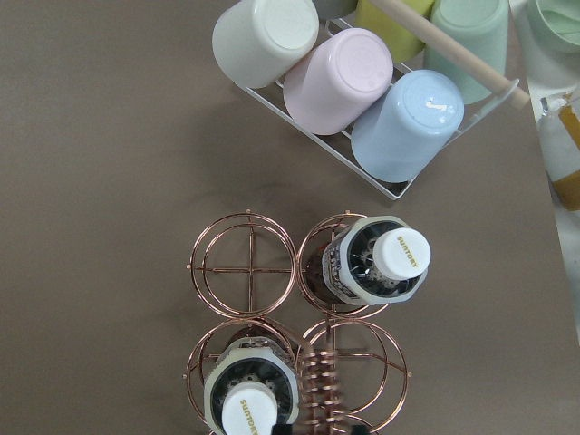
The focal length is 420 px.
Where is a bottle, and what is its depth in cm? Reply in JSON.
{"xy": [375, 263], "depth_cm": 30.2}
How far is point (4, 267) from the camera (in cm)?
44.6
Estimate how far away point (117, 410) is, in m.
0.435
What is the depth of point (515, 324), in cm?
46.1
